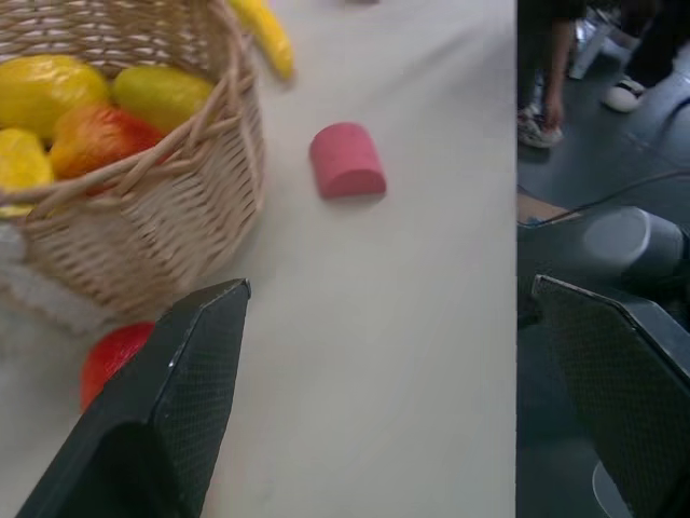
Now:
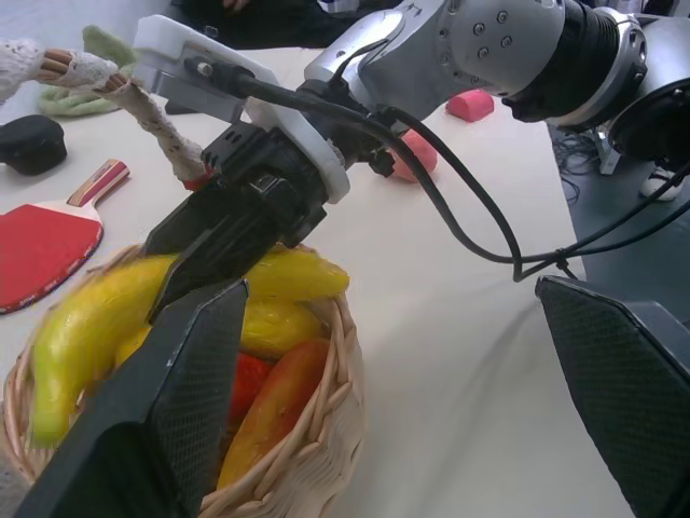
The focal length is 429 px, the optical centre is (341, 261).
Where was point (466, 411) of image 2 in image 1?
[374, 214]
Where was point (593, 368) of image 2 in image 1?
on the gripper
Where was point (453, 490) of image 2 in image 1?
[348, 276]
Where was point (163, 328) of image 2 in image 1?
on the gripper
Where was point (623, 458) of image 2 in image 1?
on the gripper
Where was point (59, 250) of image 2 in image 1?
out of view
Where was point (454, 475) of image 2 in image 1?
[351, 264]
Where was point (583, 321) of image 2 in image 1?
on the gripper
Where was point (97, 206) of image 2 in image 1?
out of view
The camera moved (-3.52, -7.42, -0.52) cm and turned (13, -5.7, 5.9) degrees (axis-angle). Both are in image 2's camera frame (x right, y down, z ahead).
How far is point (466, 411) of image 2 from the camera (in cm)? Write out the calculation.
Match in image 1: (374, 214)
Lens distortion: small
Without the rotation = (374, 214) rotated by (-13, 5.7, -5.9) degrees = (417, 306)
Parallax in y = 306 - 411 = -105 px
Pixels from centre = 306 - 261 = 45 px
Depth = (focal length * move down - pixels from centre * move ahead) / parallax = (429 * (-7.42) - 45 * (-0.52)) / (-105) = (-3183.18 - (-23.4)) / (-105) = -3159.78 / (-105) = 30.1 cm
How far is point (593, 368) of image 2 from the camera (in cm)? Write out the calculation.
Match in image 1: it moves with the camera, so can't triangulate
Depth by eye: about 7.9 cm
